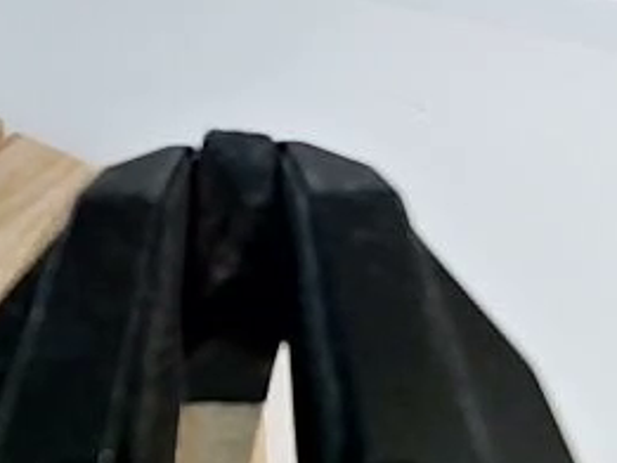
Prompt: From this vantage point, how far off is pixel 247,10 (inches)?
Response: The depth is 14.3 inches.

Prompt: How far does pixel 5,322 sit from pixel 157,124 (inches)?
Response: Straight line: 9.0 inches.

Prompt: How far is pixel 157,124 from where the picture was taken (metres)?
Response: That's 0.286 metres.

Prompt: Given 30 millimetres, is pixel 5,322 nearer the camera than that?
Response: no

